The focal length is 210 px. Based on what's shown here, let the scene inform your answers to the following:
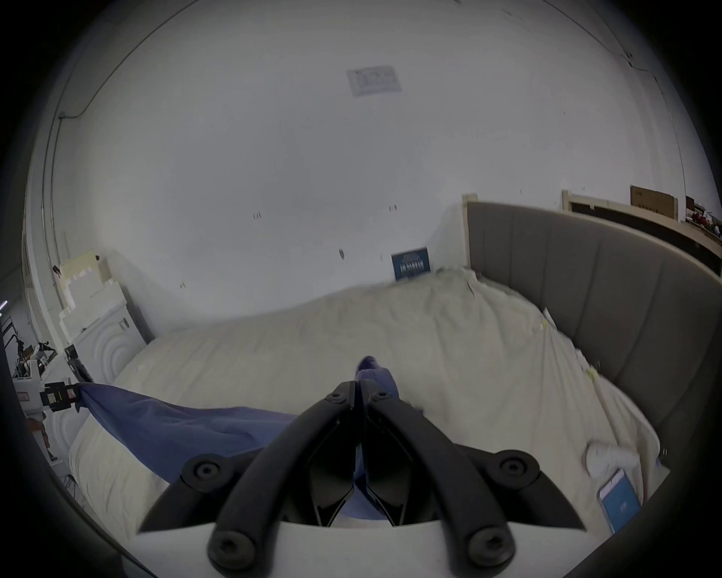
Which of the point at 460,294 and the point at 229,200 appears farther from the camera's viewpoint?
the point at 229,200

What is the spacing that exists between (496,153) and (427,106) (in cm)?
42.0

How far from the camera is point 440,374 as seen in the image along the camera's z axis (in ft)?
1.392

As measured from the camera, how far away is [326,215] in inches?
35.81

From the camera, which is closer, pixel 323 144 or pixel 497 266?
pixel 497 266

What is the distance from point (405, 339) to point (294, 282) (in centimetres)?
66.4

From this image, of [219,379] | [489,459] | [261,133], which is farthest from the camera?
[261,133]

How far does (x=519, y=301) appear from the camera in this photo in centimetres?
51.0

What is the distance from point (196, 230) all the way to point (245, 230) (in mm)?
311

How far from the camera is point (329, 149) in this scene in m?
0.796

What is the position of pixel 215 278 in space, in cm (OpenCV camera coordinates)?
(-79.4, -5.9, 98.5)

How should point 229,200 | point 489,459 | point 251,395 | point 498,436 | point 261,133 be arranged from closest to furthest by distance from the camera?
point 489,459 → point 498,436 → point 251,395 → point 261,133 → point 229,200

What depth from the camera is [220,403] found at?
18.14 inches

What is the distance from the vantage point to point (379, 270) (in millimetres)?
1020

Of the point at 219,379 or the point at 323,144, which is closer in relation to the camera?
the point at 219,379

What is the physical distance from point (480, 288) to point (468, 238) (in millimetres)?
307

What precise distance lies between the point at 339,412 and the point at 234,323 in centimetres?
111.3

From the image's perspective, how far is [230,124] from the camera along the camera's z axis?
688 mm

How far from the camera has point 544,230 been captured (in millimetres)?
400

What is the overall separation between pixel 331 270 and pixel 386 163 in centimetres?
56.0

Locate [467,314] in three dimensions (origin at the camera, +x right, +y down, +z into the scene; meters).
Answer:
(0.316, 0.073, 0.584)

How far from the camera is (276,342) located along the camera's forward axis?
28.03 inches

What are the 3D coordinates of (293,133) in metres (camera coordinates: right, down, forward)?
(-0.302, -0.690, 0.751)
